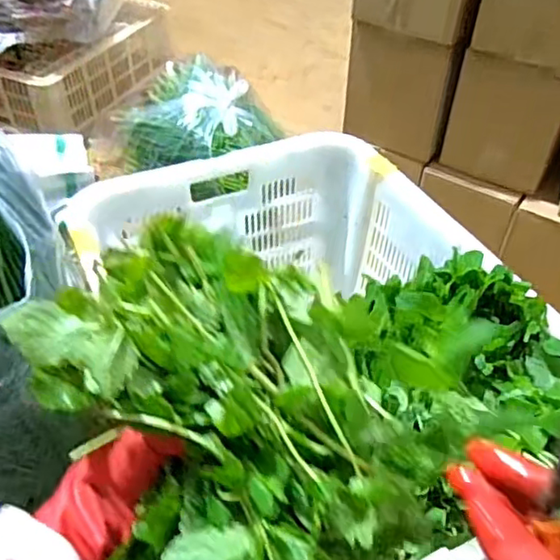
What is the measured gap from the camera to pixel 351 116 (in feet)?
3.77

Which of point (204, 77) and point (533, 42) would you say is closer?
point (533, 42)

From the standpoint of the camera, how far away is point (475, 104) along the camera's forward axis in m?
1.02

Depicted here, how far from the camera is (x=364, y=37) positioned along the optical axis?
1051 mm

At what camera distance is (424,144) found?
3.616ft

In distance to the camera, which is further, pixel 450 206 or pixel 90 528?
pixel 450 206

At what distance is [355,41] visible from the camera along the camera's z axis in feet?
3.48

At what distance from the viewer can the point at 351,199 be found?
989 millimetres

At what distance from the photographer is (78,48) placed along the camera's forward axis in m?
1.56

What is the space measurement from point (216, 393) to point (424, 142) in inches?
35.16

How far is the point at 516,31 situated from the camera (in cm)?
92.8

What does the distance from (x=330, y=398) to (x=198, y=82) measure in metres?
1.14

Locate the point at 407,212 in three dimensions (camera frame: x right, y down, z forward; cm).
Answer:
(18.3, -9.4, 86.9)

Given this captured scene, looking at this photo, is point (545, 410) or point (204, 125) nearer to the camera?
point (545, 410)

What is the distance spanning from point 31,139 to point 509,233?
36.19 inches

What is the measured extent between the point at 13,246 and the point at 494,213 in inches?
32.05

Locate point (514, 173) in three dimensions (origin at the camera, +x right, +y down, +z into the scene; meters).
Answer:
(0.399, -0.179, 1.033)

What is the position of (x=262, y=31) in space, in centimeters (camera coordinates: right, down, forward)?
(-5.2, -78.7, 200.6)

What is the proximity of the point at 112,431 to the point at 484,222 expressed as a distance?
0.92 metres

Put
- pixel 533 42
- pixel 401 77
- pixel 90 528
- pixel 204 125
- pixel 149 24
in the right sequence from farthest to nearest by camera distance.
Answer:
1. pixel 149 24
2. pixel 204 125
3. pixel 401 77
4. pixel 533 42
5. pixel 90 528

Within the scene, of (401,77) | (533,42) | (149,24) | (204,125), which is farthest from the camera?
(149,24)

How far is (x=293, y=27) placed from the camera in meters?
2.02

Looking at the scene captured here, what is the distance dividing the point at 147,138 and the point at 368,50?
1.716ft
